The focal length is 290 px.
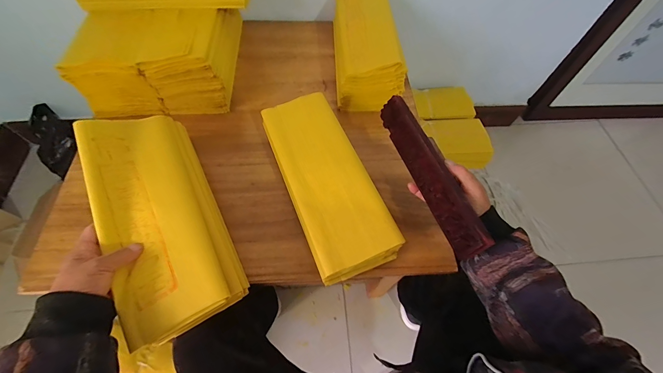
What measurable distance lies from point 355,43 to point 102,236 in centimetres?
53.5

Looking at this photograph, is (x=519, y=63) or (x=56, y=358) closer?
(x=56, y=358)

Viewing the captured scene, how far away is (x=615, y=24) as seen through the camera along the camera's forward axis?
2.896 feet

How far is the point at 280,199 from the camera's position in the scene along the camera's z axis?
1.726 feet

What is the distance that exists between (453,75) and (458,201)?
3.012 feet

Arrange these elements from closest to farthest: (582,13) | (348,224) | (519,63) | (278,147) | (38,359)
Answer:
(38,359), (348,224), (278,147), (582,13), (519,63)

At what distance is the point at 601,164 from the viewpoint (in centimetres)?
119.7

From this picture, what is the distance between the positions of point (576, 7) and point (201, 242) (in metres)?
1.130

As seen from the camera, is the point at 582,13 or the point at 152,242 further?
the point at 582,13

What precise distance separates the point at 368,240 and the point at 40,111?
3.786 feet

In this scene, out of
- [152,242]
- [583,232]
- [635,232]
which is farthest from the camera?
[583,232]

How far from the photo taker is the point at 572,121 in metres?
1.217

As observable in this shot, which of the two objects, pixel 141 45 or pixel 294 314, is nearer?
pixel 141 45

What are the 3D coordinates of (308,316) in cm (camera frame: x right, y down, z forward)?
(-6.6, 37.6, 85.3)

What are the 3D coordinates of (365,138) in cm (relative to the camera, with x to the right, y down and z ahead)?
(6.9, -9.7, 60.1)

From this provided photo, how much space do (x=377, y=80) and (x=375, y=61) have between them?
3.7 cm

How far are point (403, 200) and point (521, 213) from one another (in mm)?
743

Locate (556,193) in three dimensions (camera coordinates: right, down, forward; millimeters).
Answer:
(988, 33, 1295)

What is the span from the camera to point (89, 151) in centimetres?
39.6

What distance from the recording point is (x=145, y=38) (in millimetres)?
540

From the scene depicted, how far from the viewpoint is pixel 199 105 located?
59.2 cm

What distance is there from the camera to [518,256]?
352 millimetres

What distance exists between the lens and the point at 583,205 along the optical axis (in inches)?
49.19
